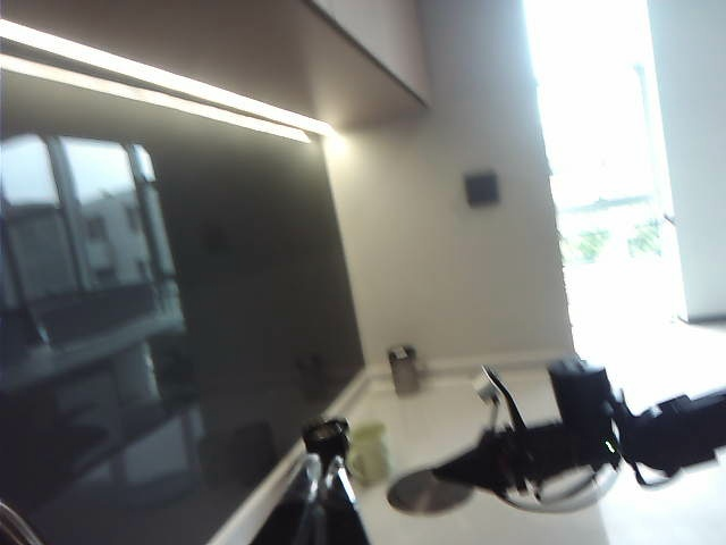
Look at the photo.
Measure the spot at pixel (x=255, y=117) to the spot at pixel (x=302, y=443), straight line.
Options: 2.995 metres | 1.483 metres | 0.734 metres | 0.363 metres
0.734 metres
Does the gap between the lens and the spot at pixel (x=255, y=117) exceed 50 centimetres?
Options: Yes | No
Yes
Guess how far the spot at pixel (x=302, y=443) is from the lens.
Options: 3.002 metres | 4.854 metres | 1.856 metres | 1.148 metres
1.148 metres
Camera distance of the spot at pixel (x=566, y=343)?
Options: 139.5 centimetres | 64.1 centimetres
139.5 centimetres
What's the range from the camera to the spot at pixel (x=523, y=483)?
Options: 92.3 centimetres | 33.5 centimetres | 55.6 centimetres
55.6 centimetres
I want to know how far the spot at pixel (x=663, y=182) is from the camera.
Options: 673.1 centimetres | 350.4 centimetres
350.4 centimetres
